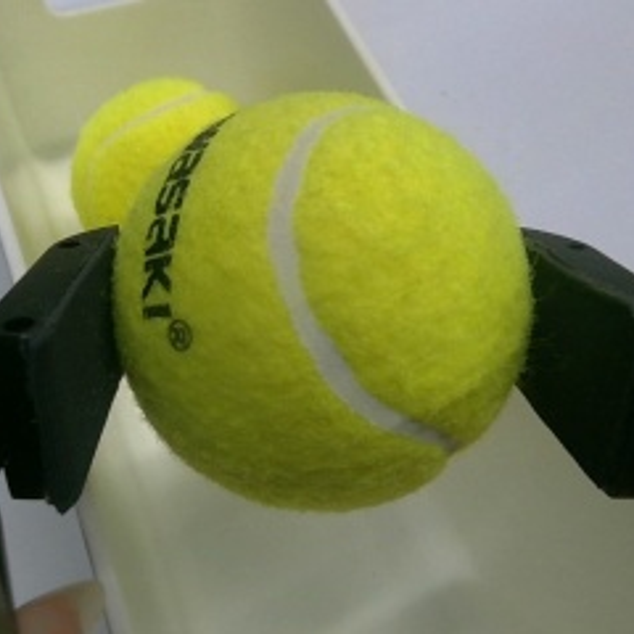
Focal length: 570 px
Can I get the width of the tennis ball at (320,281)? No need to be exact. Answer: Around 6 cm.
